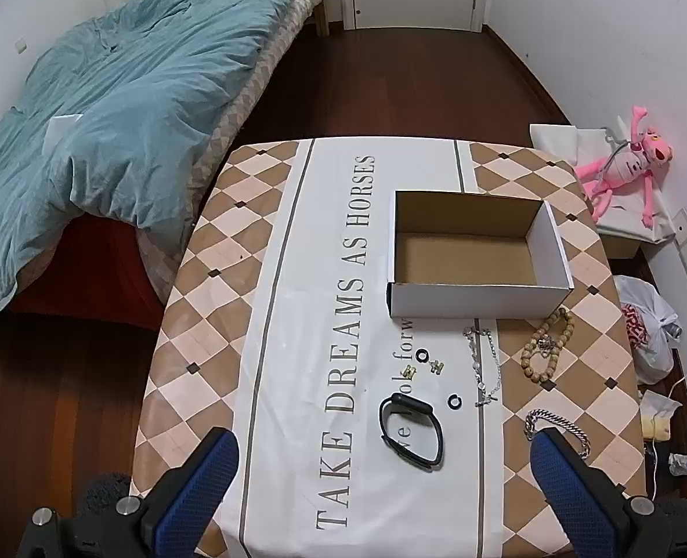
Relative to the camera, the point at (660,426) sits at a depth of 52.4 centimeters.
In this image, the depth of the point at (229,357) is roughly 36.7 centimeters.
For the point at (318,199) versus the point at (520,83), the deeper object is the point at (520,83).
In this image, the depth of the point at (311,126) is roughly 134.9 centimeters.
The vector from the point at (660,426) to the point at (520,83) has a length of 170.2 centimeters.
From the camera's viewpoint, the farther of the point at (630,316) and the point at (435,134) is the point at (435,134).
